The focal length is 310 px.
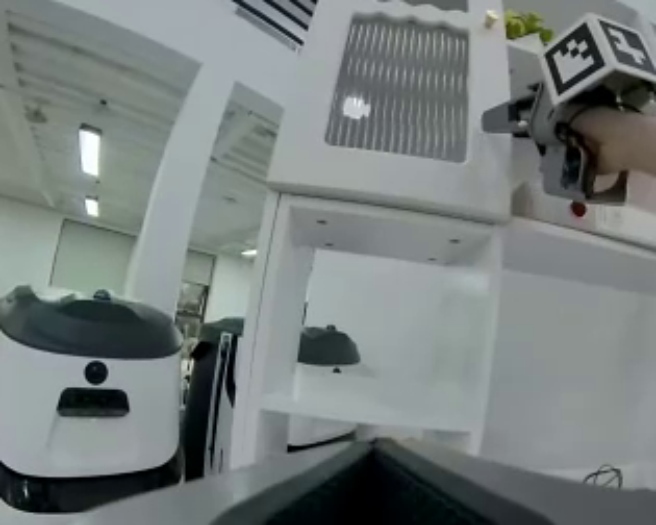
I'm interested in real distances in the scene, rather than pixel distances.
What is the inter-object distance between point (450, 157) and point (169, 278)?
140.8 centimetres

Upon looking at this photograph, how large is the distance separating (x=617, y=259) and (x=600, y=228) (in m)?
0.083

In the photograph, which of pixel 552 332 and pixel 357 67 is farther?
pixel 552 332

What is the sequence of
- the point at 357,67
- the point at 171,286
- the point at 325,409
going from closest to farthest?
the point at 325,409 → the point at 357,67 → the point at 171,286

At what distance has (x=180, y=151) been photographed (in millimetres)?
1499

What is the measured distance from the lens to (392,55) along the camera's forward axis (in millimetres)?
404

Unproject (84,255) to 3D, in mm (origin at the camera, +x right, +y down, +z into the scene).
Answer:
(-3934, -180, 4515)

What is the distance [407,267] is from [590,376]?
80.9 centimetres

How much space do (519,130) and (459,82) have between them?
0.148 metres

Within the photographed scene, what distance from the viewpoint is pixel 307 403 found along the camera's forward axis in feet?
1.133

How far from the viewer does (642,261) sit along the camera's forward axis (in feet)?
1.123

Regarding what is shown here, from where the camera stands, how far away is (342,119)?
1.268ft

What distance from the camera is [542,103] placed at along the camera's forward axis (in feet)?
0.788

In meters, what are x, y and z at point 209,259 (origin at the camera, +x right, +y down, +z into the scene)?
(-1.897, -0.065, 4.946)

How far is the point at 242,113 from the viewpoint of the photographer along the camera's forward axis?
83.03 inches

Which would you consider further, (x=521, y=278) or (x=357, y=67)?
(x=521, y=278)

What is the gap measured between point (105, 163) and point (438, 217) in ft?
13.913

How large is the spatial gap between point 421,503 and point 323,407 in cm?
28.8

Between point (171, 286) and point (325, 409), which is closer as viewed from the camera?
point (325, 409)

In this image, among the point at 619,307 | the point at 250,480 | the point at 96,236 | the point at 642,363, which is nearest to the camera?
the point at 250,480

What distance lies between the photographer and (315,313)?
5.517 ft

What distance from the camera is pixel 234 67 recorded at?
1.669 meters

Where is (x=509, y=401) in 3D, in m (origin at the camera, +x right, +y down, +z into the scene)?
(0.585, 0.450, 0.859)
